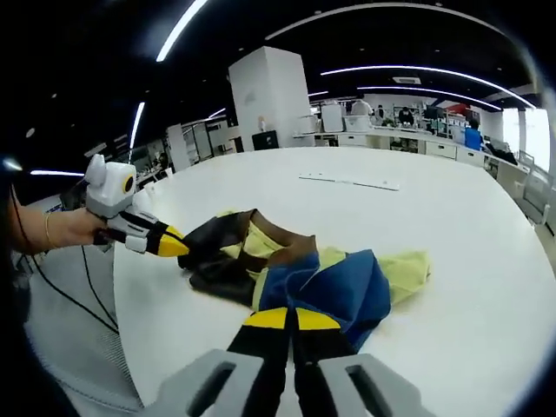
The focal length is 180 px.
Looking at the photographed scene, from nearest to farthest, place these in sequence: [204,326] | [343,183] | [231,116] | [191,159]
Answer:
1. [204,326]
2. [343,183]
3. [231,116]
4. [191,159]

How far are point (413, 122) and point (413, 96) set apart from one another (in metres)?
1.210

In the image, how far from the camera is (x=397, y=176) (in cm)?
44.4

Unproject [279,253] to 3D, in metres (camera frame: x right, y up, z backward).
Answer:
(-0.008, -0.031, -0.184)

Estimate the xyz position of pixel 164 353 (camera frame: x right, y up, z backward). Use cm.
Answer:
(-13.3, -14.2, -12.7)

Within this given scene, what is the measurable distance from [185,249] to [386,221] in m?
0.310

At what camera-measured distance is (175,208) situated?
1.746ft

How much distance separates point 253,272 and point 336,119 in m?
2.425

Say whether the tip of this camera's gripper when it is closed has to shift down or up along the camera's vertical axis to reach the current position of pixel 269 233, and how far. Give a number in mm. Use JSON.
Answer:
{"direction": "up", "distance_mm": 42}

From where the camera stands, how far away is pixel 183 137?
15.993ft

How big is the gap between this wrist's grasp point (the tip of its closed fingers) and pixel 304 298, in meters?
0.005

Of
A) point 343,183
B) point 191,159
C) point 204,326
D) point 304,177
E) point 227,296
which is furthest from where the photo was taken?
point 191,159

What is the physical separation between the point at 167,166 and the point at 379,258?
560.2cm

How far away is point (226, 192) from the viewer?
0.552m

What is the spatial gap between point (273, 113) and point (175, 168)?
418.3 cm

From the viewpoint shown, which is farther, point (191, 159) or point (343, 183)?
point (191, 159)

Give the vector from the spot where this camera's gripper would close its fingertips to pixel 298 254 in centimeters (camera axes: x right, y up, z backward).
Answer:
(-0.1, 2.6, -4.2)

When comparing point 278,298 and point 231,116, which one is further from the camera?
point 231,116

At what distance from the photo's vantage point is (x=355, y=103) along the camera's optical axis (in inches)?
122.53

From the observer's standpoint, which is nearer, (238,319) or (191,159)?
(238,319)

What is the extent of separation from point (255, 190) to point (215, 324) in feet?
1.307

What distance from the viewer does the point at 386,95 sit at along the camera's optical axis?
13.469ft

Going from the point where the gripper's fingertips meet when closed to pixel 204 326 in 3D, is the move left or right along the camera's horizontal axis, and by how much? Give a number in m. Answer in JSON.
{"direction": "left", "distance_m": 0.101}

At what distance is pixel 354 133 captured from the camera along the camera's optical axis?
1.979m

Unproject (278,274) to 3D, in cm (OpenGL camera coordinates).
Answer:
(-0.7, -4.5, -15.4)

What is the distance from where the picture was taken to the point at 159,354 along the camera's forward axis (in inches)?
4.94

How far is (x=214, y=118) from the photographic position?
16.380ft
